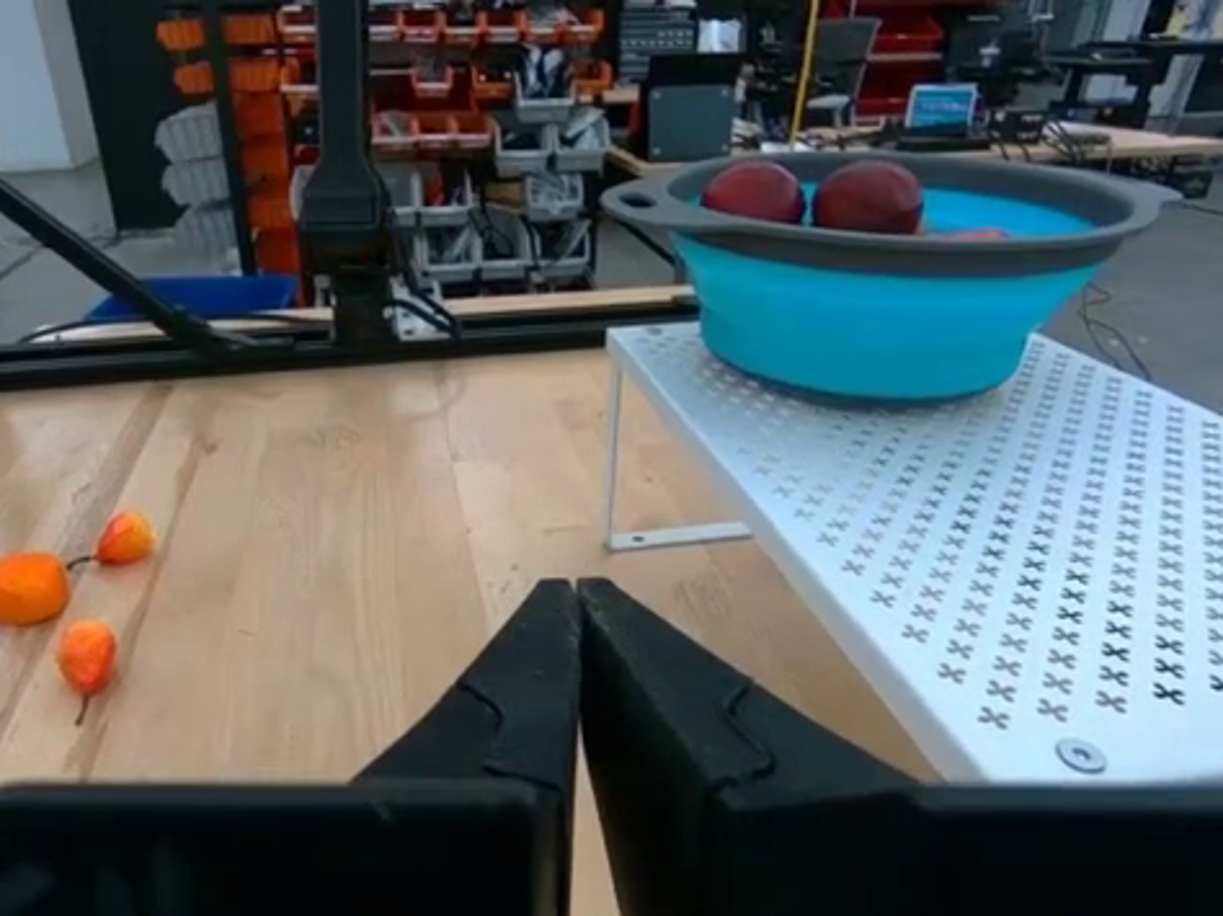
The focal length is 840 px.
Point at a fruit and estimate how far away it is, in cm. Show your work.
Pixel: (865, 202)
Opposite edges: (814, 197), (919, 197)
Apparent size = 919 - 814 = 105 px
True size ~ 4.4 cm
Depth = focal length * true size / apparent size = 840 * 4.4 / 105 = 35.2 cm
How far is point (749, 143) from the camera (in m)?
2.380
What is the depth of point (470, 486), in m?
0.586
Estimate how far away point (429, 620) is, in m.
0.460
